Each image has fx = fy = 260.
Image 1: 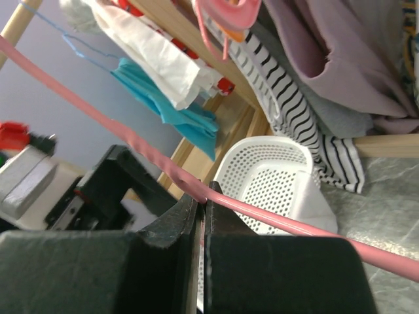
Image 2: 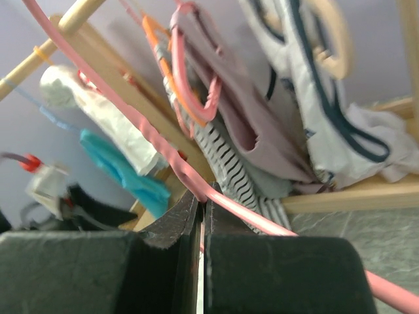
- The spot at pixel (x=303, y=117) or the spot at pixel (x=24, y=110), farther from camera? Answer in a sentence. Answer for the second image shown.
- The spot at pixel (x=24, y=110) sits farther back.
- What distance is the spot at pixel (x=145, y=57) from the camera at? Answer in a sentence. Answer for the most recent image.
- Its depth is about 806 mm.
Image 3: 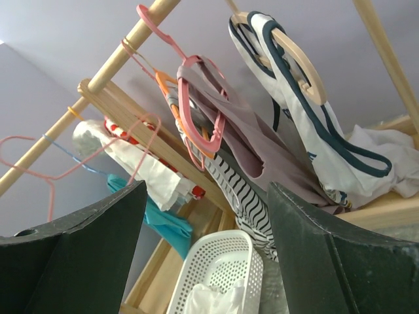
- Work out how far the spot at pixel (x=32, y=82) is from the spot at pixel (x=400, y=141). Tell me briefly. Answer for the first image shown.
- Roughly 823 mm.
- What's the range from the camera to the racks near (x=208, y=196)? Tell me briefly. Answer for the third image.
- 742 mm or so.
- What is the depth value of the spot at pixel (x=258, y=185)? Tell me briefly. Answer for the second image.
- Roughly 546 mm.
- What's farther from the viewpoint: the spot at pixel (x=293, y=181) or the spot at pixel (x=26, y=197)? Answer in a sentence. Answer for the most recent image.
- The spot at pixel (x=26, y=197) lies farther out.
